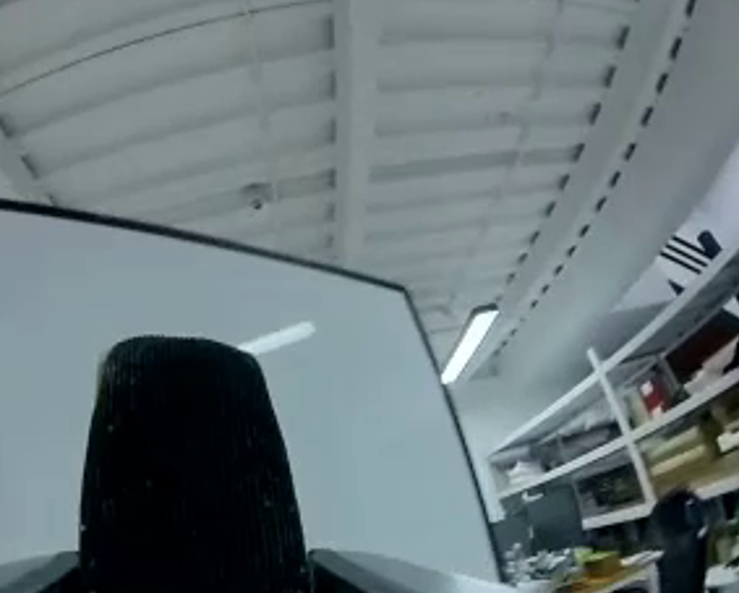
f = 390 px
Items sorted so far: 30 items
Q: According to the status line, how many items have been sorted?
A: 30 items
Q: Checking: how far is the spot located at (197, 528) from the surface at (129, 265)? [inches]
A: 18.4
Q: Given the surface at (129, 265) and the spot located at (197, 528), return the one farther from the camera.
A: surface at (129, 265)
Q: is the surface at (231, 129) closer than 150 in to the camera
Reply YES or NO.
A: YES
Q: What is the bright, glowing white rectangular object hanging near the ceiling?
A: A ceiling light
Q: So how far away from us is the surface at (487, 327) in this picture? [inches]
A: 121.9
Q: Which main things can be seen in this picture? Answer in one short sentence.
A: There is a dark ribbed object up close, a large pale panel with a dark edge, a lit lamp, a pale ceiling and cluttered shelves.
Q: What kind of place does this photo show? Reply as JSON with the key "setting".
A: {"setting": "indoor workshop or storage room"}
